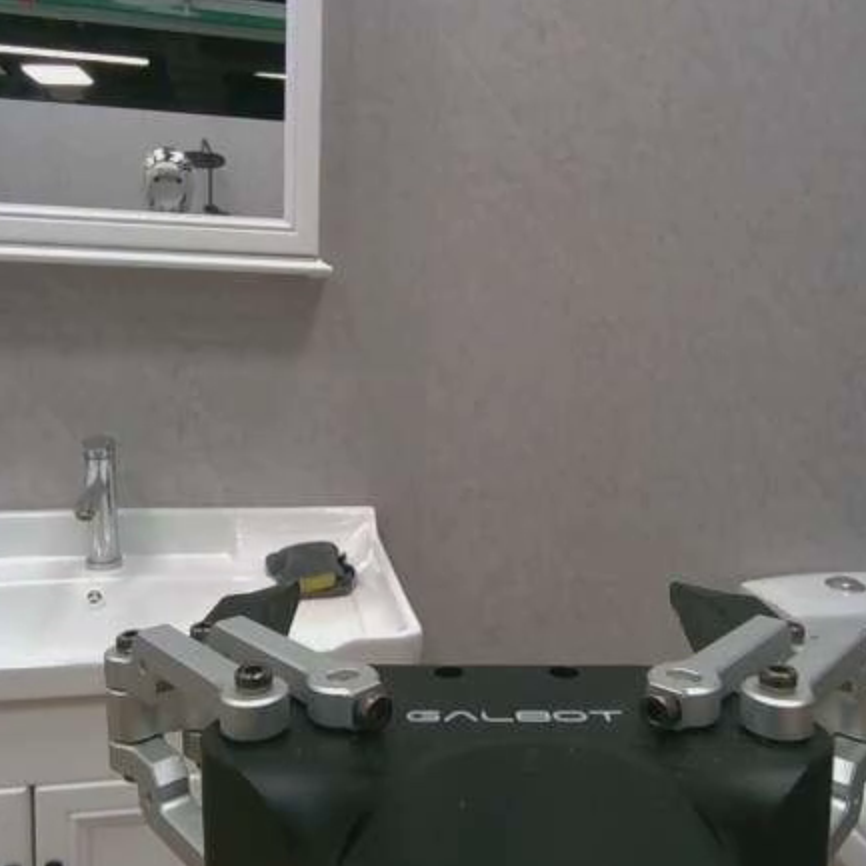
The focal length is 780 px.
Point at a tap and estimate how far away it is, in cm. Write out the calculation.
Position in the image: (95, 507)
Endpoints: (93, 437), (100, 569)
Apparent size = sqrt((100 - 93)^2 + (569 - 437)^2) = 132 px
Actual size: about 18.9 cm
Depth = focal length * actual size / apparent size = 780 * 18.9 / 132 = 111.7 cm
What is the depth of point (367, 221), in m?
1.162
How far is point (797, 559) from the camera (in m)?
1.384
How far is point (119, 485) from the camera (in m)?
1.136
